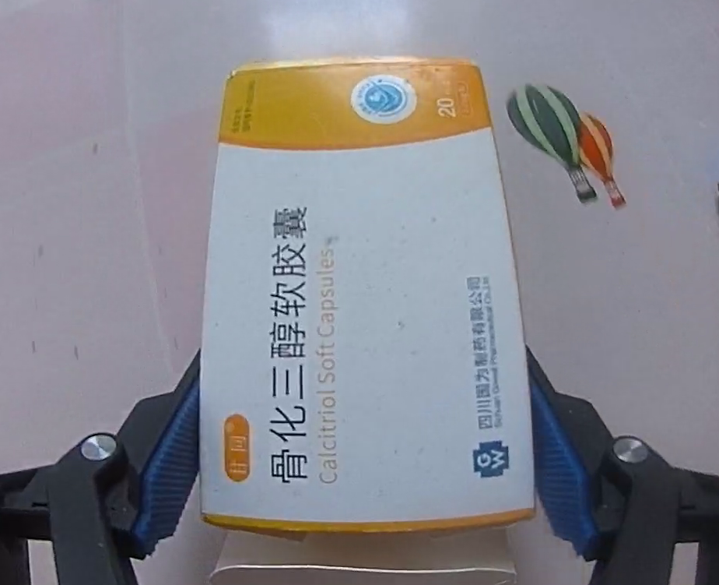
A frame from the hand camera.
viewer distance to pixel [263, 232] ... 10.7cm
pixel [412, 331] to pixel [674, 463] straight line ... 11.7cm
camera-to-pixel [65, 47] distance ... 16.0cm
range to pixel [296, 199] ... 10.9cm
